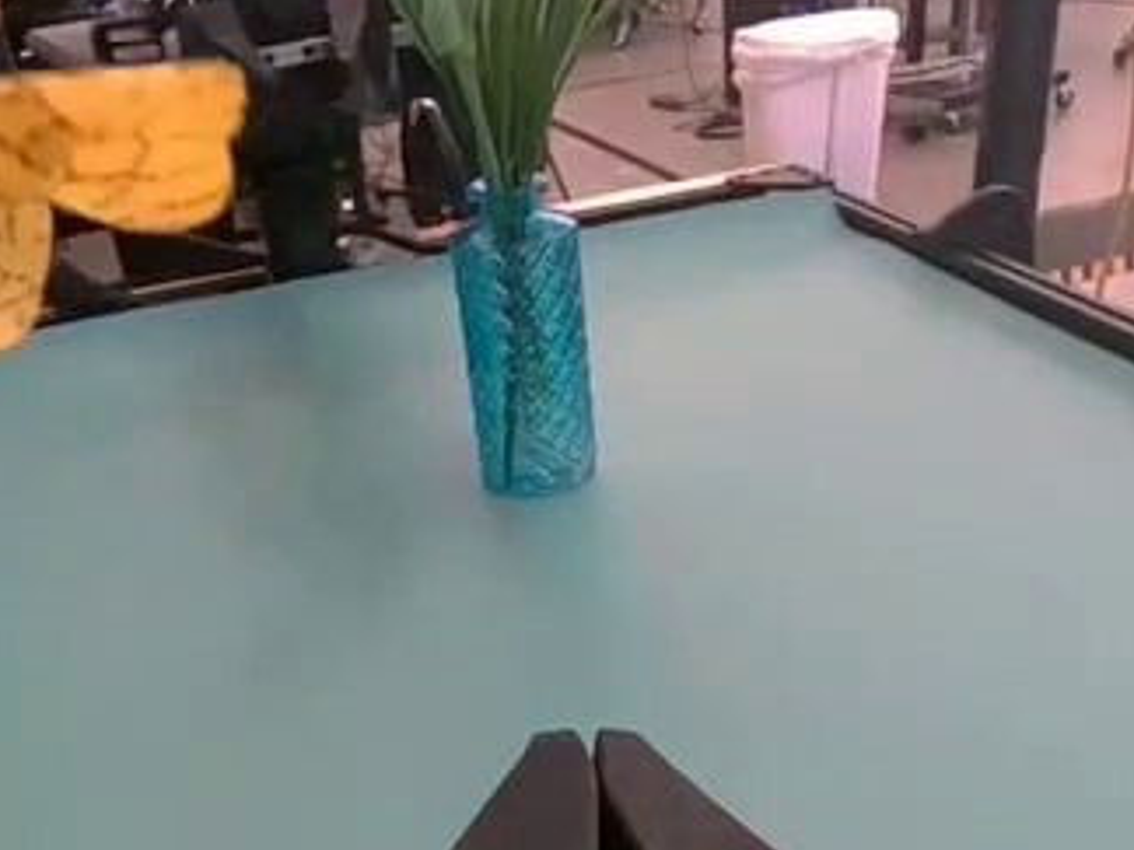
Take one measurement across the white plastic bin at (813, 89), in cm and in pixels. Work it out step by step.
Physical span: about 41.5 cm
Edge pixels: (738, 85), (883, 104)
Span in the image = sqrt((883 - 738)^2 + (104 - 85)^2) = 146 px
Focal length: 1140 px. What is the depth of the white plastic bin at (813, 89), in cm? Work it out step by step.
Distance from the camera = focal length * physical span / span in the image = 1140 * 41.5 / 146 = 324.0 cm
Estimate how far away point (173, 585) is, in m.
0.481
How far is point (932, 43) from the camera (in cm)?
401.4
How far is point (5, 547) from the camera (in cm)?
52.7
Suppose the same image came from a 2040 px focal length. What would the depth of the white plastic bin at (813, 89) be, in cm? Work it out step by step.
Distance from the camera = focal length * physical span / span in the image = 2040 * 41.5 / 146 = 579.9 cm
